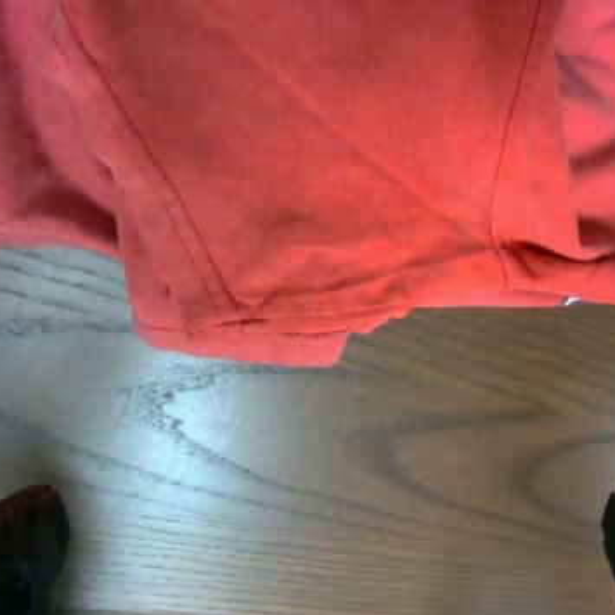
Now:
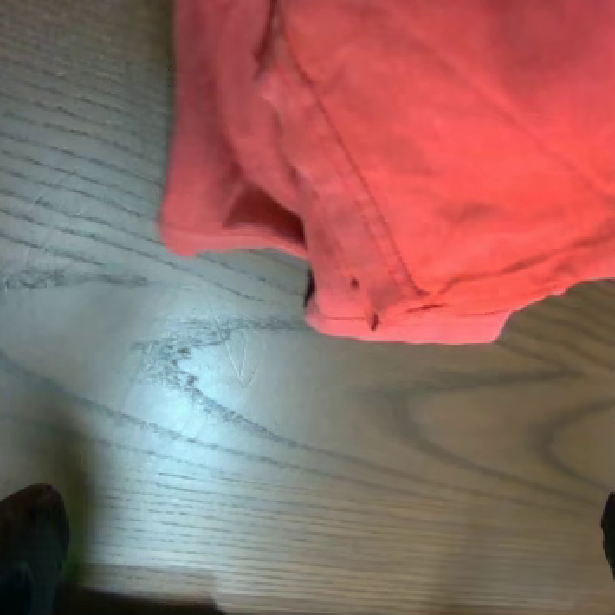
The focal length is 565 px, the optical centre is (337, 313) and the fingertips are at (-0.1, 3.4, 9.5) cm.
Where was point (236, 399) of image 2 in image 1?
[220, 441]
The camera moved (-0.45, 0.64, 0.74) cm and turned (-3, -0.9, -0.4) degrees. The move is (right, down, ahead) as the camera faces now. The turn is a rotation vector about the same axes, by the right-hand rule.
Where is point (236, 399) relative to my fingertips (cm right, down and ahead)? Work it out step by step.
Same point in image 1: (220, 441)
Lens distortion: small, but there's too little parallax to triangulate reliably
Estimated depth ≈ 26.2 cm
Right of the camera = (x − centre x) × depth / focal length = (236 − 337) × 26.2 / 565 = -4.7 cm
Down from the camera = (y − centre y) × depth / focal length = (399 − 313) × 26.2 / 565 = 4.0 cm
From the fingertips = (right, down, depth) − fingertips = (-4.7, 4.0, 26.2) − (-0.1, 3.4, 9.5) = (-4.6, 0.6, 16.7) cm
Between the fingers? no
